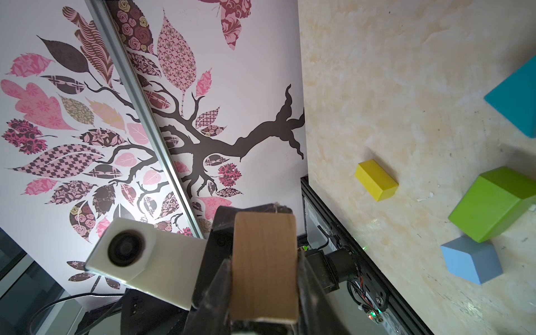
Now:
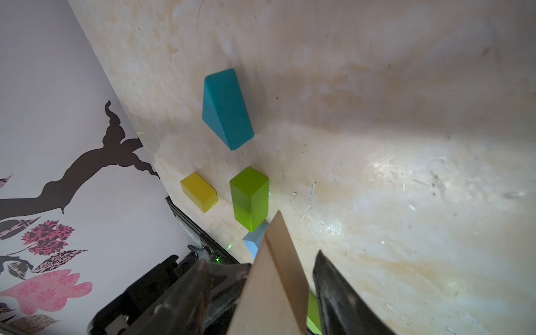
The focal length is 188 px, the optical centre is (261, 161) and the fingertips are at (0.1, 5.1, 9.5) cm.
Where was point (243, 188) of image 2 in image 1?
[510, 187]
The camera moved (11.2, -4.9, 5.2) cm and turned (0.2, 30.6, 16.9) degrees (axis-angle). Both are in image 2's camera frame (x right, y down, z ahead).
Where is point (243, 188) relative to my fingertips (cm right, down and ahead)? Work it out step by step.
In image 1: (510, 187)
Lens distortion: small
With the camera's turn undone = (510, 187) rotated by (-0.2, -30.6, -16.9) degrees = (337, 142)
Parallax in x = 337 - 243 = 94 px
Pixels from centre = 337 - 261 = 76 px
Depth = (focal length * move right - pixels from centre * move ahead) / parallax = (188 * 11.2 - 76 * 5.2) / 94 = (2105.6 - 395.2) / 94 = 1710.4 / 94 = 18.2 cm
Right of the camera ~ -1.8 cm
Down from the camera ~ 2.4 cm
Offset = (right, down, depth) - fingertips = (-1.8, 2.4, 18.2) - (0.1, 5.1, 9.5) = (-1.9, -2.7, 8.7) cm
Between the fingers? no
